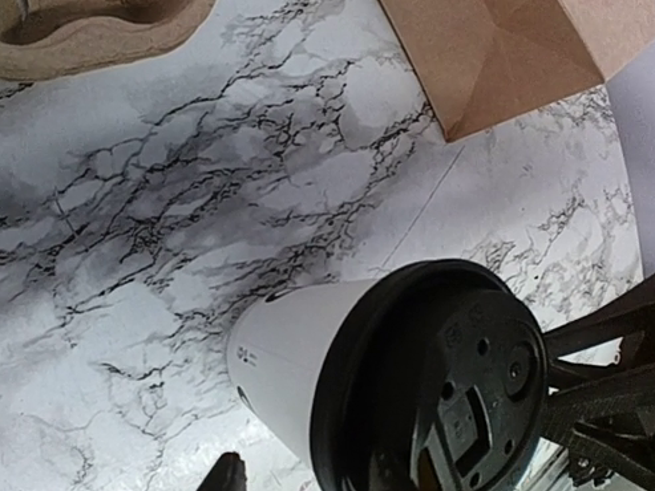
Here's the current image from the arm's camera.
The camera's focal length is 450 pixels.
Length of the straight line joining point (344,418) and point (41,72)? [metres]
0.138 metres.
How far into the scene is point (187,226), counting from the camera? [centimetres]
19.4 centimetres.
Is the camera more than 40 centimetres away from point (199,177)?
No.
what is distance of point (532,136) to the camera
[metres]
0.348 metres.
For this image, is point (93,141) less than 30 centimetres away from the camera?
Yes.
